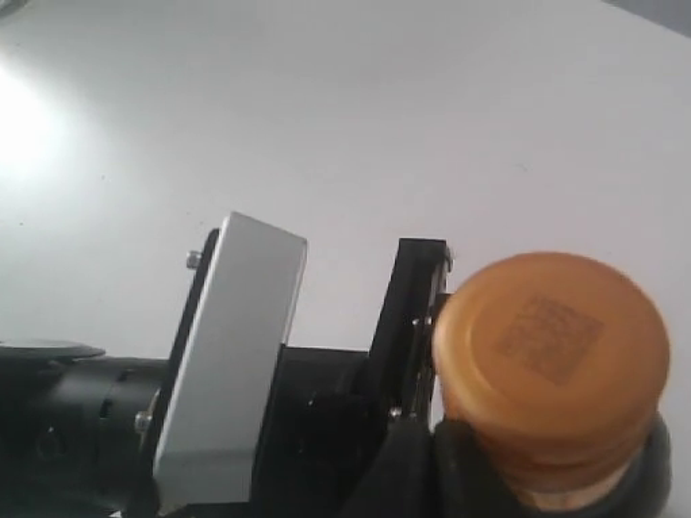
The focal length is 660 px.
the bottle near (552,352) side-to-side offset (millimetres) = right: 22
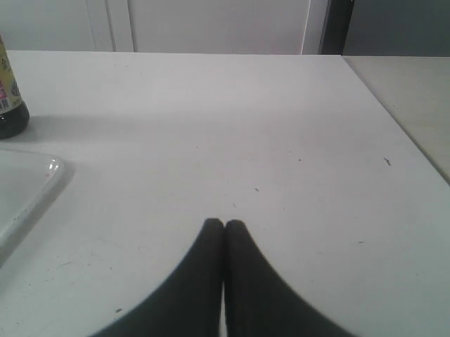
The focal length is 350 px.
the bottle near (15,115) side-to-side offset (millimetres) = left: 252
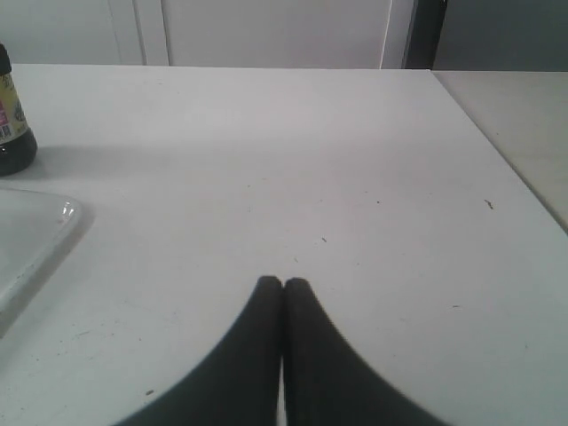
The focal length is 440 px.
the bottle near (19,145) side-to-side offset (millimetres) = left: 252
